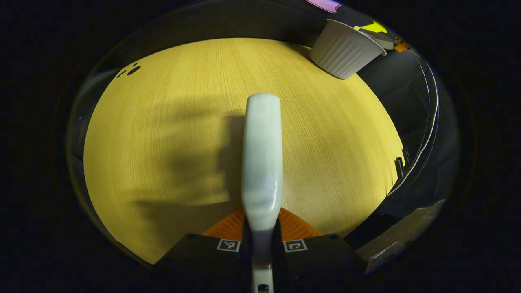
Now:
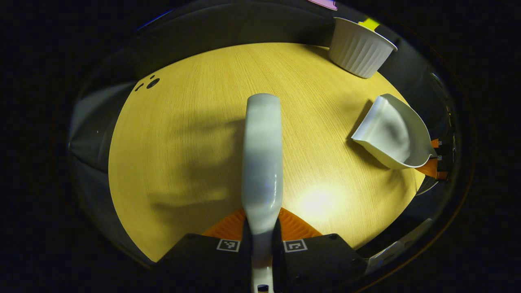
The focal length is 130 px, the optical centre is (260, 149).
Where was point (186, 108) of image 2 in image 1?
[159, 95]
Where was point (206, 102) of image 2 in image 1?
[179, 91]
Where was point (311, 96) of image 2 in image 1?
[283, 91]
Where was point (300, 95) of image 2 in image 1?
[272, 89]
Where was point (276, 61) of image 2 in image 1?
[255, 56]
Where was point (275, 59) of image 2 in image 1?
[254, 54]
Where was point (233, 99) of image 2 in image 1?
[204, 89]
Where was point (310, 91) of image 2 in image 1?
[283, 86]
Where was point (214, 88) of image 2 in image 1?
[188, 78]
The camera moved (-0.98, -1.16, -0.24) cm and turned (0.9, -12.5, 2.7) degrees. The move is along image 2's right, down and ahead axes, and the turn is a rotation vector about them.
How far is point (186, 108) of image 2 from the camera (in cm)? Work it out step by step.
Match in image 1: (159, 95)
Lens distortion: too large to triangulate
Depth: about 20.0 cm
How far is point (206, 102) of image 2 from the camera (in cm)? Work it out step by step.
Match in image 1: (179, 91)
Lens distortion: too large to triangulate
Depth: about 20.2 cm
